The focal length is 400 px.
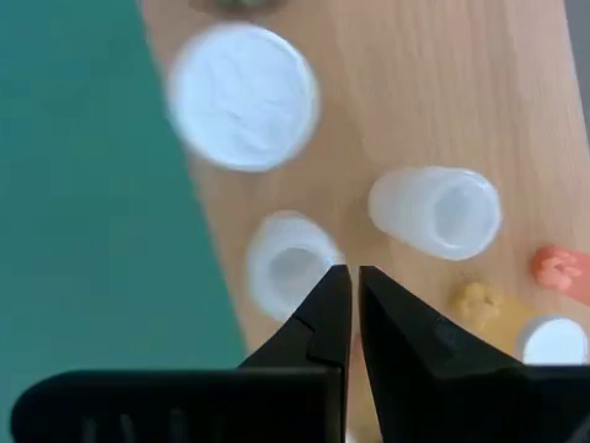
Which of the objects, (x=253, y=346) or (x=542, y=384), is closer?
(x=542, y=384)

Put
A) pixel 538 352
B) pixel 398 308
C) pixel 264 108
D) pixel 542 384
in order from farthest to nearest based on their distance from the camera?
pixel 538 352 > pixel 264 108 > pixel 398 308 > pixel 542 384

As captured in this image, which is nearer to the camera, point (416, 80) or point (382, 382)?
point (382, 382)

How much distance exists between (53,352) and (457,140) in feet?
0.714

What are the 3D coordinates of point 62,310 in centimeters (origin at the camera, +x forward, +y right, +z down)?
(19.4, -10.8, 4.2)

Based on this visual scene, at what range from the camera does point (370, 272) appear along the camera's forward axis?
0.318ft

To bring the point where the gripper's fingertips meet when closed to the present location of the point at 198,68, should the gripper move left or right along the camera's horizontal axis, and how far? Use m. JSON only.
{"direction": "left", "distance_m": 0.043}

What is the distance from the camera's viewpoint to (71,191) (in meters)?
0.187

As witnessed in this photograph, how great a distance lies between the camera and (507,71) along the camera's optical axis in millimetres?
185

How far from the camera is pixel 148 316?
0.195 m

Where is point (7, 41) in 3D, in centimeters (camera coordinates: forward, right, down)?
(17.9, -12.3, -7.7)

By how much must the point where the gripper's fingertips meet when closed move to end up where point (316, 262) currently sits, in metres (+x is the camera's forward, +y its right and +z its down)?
(0.058, -0.009, -0.001)

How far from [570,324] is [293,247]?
0.354 feet

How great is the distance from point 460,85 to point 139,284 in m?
0.179

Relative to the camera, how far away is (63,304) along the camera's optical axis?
193 millimetres

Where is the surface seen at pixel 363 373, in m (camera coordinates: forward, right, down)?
(0.198, 0.034, 0.076)

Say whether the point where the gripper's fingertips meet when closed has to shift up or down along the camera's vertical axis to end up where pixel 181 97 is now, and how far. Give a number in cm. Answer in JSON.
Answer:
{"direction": "up", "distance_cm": 5.0}

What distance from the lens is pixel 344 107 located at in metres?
0.183

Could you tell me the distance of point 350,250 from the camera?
19.1 cm

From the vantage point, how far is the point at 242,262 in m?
0.189

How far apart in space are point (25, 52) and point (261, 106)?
0.138 m

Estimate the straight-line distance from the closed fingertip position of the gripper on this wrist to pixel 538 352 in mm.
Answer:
79

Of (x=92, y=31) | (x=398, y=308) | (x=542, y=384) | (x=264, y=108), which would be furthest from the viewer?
(x=92, y=31)

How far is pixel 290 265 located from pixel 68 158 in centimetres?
11.1

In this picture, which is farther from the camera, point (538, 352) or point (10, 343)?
point (10, 343)

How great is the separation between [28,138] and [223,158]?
5.05 inches

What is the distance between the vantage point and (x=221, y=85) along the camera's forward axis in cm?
10.4
